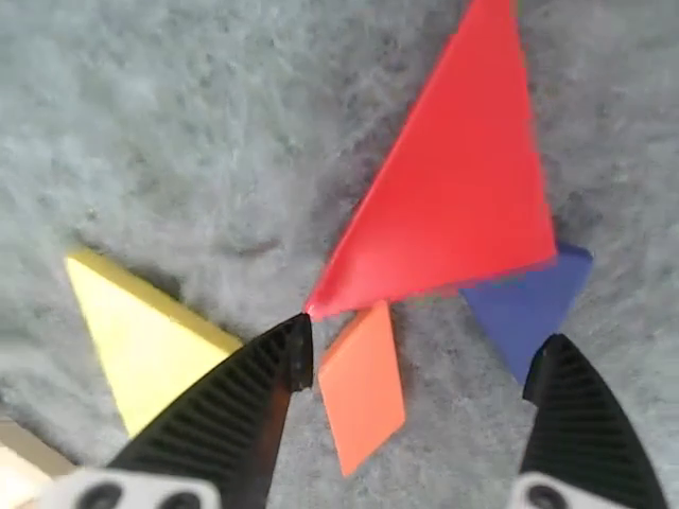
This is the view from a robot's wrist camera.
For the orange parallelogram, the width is 2.6 cm.
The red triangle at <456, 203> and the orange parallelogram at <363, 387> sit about 6.7 cm from each other.
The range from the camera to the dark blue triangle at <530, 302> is 13.7 cm.
